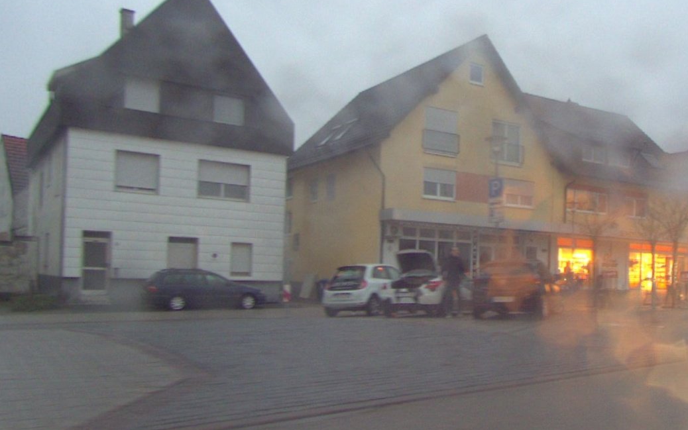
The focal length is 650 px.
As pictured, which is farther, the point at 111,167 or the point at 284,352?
the point at 111,167

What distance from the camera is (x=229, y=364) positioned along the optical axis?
302 inches

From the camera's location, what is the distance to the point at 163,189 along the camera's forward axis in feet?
88.6

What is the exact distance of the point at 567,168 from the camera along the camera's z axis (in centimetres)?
3481

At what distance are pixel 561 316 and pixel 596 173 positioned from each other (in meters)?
24.3

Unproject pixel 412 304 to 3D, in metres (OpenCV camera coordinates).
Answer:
(1.78, 2.21, 16.58)

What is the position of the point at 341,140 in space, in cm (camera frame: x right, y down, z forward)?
(-8, -355, 3283)

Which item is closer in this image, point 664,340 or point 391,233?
point 664,340

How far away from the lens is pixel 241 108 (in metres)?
28.9

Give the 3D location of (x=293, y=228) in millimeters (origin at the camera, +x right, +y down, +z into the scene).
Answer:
(-2829, 784, 37928)

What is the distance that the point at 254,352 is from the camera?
327 inches

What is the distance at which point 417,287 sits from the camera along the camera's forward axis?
16564 mm

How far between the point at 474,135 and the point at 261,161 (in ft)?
35.5

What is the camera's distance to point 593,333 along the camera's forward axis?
35.2 ft

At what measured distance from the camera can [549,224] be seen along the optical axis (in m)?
33.1

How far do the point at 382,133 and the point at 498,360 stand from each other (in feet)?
74.6

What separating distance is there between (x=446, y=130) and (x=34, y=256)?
67.1ft

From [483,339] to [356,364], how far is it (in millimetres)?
2842

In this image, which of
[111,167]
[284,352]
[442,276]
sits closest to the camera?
[284,352]

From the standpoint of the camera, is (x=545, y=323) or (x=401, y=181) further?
(x=401, y=181)

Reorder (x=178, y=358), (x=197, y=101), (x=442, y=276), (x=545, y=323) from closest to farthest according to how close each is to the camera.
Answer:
(x=178, y=358) < (x=545, y=323) < (x=442, y=276) < (x=197, y=101)

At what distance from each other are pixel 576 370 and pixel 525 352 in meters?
1.06

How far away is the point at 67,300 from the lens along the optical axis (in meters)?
24.2
